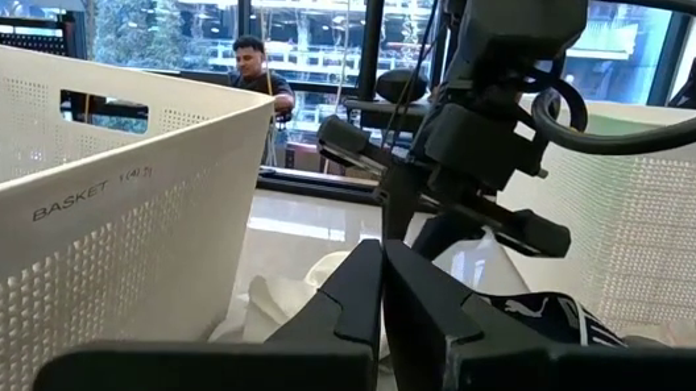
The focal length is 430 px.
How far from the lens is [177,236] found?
0.666 ft

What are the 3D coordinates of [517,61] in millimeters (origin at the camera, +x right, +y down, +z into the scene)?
(95, -76, 241)

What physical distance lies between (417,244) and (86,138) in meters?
0.287

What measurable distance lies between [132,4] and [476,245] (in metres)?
3.516

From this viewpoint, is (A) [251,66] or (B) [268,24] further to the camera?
(B) [268,24]

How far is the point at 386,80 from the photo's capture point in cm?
117.5

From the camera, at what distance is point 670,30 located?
9.158 ft

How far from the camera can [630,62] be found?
9.442 ft

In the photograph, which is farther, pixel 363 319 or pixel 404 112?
pixel 404 112

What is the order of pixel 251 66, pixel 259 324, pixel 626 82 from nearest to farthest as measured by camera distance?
pixel 259 324 → pixel 251 66 → pixel 626 82

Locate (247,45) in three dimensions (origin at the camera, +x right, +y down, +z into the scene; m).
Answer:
(-0.596, -0.886, 2.473)

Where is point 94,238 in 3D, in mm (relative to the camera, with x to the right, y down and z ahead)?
(-84, 14, 137)

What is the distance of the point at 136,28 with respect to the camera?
3230mm

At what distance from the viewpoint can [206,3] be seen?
10.314 ft

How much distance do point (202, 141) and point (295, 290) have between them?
139 mm

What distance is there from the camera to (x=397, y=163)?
11.14 inches

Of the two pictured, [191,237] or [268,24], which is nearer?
[191,237]

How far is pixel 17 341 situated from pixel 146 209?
63 mm

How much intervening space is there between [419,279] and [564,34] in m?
0.201

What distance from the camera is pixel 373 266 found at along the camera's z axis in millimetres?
86

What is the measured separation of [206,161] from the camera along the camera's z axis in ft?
0.681

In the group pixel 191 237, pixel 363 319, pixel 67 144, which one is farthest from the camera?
pixel 67 144

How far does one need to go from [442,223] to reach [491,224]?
1.21 inches
